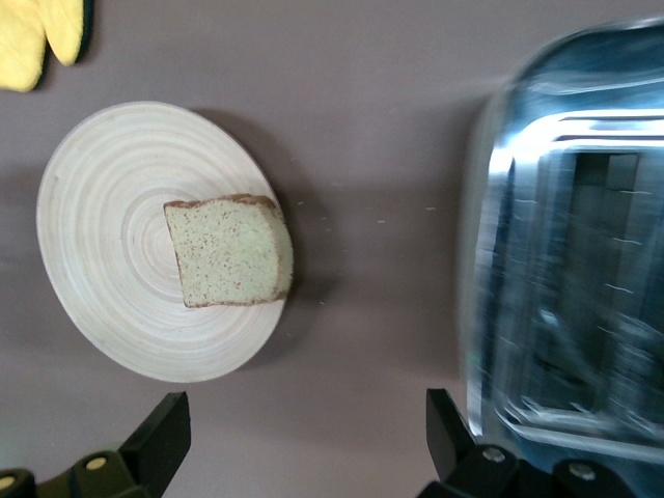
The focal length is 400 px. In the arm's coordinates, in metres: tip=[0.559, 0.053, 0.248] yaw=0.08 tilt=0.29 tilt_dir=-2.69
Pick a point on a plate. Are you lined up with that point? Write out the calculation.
Plate: pixel (139, 156)
Spot straight below the gripper: (389, 255)
Error right in the picture ≈ -0.261 m
Error up in the picture ≈ 0.102 m
Picture right, in the arm's axes = (cos(yaw), sin(yaw)) = (cos(0.08), sin(0.08)) = (0.997, 0.080)
Picture up, in the arm's axes = (-sin(yaw), cos(yaw)) = (-0.080, 0.997)
Move = error right × picture right + error up × picture up = -0.261 × (0.997, 0.080) + 0.102 × (-0.080, 0.997) = (-0.268, 0.081) m
New position = tip + move = (0.559, 0.053) + (-0.268, 0.081) = (0.291, 0.134) m
Length of the move = √((-0.268)² + 0.081²) = 0.280 m
Lined up (within 0.02 m)? 0.280 ≥ 0.02, so no
